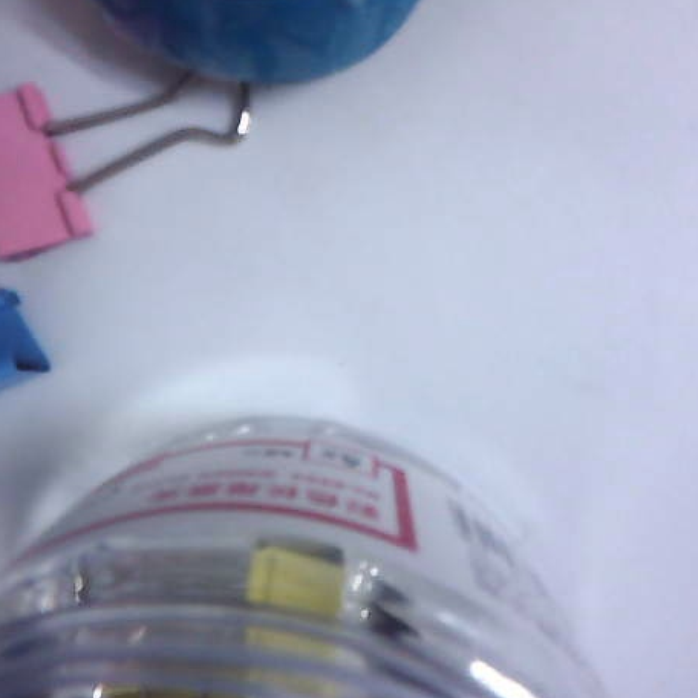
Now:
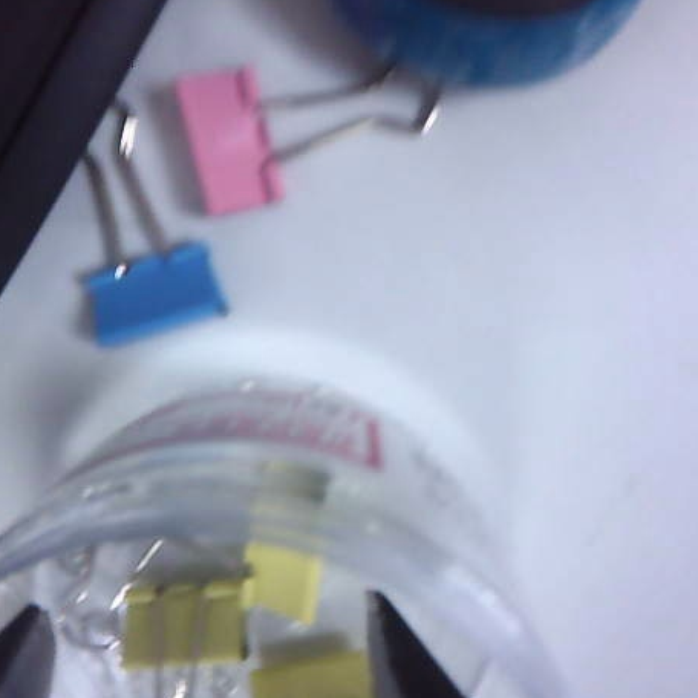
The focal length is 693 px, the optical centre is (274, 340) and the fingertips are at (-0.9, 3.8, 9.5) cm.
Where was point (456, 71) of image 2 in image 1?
[239, 64]
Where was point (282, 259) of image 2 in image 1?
[104, 301]
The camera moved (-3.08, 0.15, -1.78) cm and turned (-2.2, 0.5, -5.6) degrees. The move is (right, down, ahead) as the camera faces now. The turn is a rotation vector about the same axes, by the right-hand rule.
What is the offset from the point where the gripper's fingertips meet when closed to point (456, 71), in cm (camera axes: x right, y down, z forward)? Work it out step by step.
Same point in image 1: (239, 64)
Lens distortion: small
With the camera's turn undone = (239, 64) rotated by (2.2, -0.5, 5.6) degrees = (261, 30)
Shift in x = 261 - 456 = -195 px
Pixels from centre = 261 - 274 = -13 px
Depth = (focal length * move right - pixels from centre * move ahead) / shift = (693 * (-3.08) - (-13) * (-1.78)) / (-195) = (-2134.44 - 23.14) / (-195) = -2157.58 / (-195) = 11.1 cm
Right of the camera = (x - centre x) * depth / focal length = (456 - 274) * 11.1 / 693 = 2.9 cm
Down from the camera = (y - centre y) * depth / focal length = (71 - 340) * 11.1 / 693 = -4.3 cm
From the fingertips = (right, down, depth) - fingertips = (2.9, -4.3, 11.1) - (-0.9, 3.8, 9.5) = (3.8, -8.1, 1.6) cm
Between the fingers? no
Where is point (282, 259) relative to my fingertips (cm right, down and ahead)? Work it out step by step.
Same point in image 1: (104, 301)
Lens distortion: small
With the camera's turn undone = (104, 301) rotated by (2.2, -0.5, 5.6) degrees = (103, 257)
Shift in x = 103 - 282 = -179 px
Pixels from centre = 103 - 274 = -171 px
Depth = (focal length * move right - pixels from centre * move ahead) / shift = (693 * (-3.08) - (-171) * (-1.78)) / (-179) = (-2134.44 - 304.38) / (-179) = -2438.82 / (-179) = 13.6 cm
Right of the camera = (x - centre x) * depth / focal length = (282 - 274) * 13.6 / 693 = 0.2 cm
Down from the camera = (y - centre y) * depth / focal length = (259 - 340) * 13.6 / 693 = -1.6 cm
From the fingertips = (right, down, depth) - fingertips = (0.2, -1.6, 13.6) - (-0.9, 3.8, 9.5) = (1.1, -5.4, 4.1) cm
Between the fingers? no
